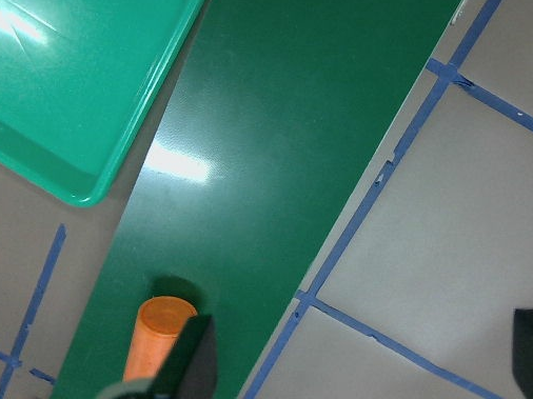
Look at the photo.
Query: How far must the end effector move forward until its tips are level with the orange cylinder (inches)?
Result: About 8.4 inches
